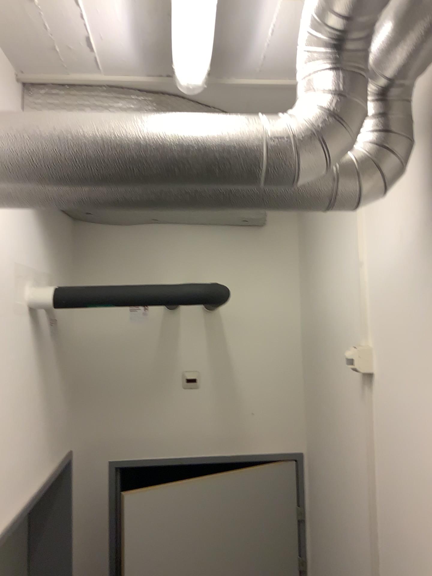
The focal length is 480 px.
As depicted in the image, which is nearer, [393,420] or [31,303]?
[393,420]

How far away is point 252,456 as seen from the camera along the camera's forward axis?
7.86ft

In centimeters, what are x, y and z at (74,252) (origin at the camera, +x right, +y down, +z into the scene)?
(-72, -15, 244)

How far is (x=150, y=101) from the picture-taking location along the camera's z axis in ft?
5.64

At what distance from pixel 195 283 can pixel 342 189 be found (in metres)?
1.32

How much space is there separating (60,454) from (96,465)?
25cm

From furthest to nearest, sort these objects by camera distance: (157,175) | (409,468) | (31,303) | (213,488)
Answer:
(213,488) > (31,303) > (409,468) > (157,175)

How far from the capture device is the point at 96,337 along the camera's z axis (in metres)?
2.44

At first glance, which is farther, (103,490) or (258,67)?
(103,490)

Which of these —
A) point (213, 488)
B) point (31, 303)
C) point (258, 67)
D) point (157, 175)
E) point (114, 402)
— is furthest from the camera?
point (114, 402)

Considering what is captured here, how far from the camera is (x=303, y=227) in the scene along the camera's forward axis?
7.90ft

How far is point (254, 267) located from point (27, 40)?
151 cm

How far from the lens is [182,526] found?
2156mm

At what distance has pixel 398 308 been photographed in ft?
4.65

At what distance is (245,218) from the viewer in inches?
101

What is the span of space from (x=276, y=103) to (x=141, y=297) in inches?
35.8

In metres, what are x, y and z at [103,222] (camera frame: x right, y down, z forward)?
(-0.57, -0.30, 2.45)

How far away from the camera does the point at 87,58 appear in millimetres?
1562

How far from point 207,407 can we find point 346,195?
1.64 metres

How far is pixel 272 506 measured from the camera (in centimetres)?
240

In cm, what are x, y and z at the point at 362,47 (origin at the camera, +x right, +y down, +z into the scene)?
(29, -46, 94)

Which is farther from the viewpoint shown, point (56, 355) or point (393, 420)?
point (56, 355)

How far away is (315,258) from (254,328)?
0.54 m
